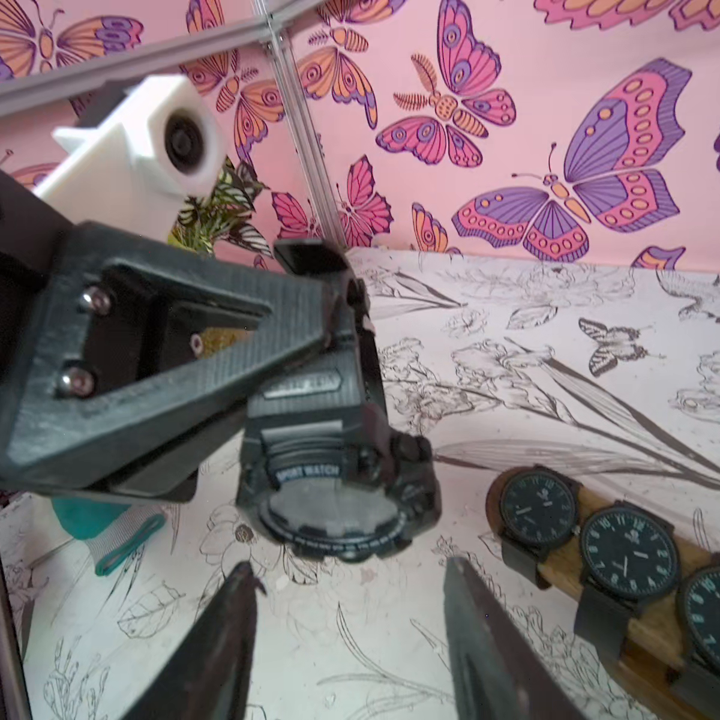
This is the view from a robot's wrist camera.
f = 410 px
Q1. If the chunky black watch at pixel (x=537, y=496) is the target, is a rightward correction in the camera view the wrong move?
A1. no

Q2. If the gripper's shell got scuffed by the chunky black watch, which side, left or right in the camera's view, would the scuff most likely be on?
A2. right

